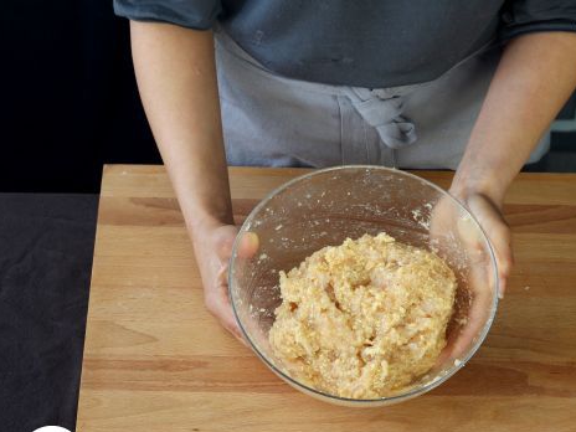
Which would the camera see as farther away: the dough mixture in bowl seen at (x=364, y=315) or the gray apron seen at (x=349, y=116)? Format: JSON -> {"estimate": "gray apron"}
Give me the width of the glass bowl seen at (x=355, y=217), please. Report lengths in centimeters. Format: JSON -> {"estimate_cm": 24.4}
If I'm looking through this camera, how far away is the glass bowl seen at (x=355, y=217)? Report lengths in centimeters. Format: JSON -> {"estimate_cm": 126.9}
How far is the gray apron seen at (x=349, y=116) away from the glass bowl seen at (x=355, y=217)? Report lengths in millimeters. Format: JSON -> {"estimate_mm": 149}
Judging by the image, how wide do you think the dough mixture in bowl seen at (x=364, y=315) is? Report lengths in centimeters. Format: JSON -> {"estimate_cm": 17.3}
